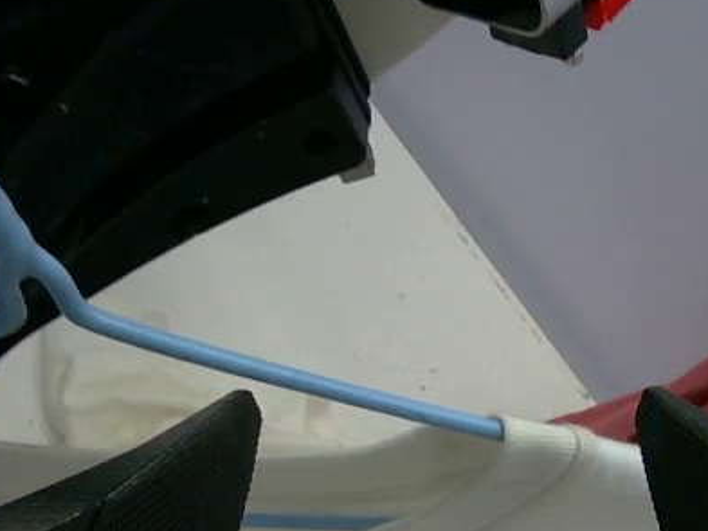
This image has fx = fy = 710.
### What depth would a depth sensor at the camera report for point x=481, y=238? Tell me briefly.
Around 876 mm.

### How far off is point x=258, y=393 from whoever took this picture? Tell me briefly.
About 588 mm.

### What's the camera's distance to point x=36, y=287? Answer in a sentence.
The depth is 137 mm.

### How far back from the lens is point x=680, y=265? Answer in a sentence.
Point x=680, y=265 sits about 700 mm away.

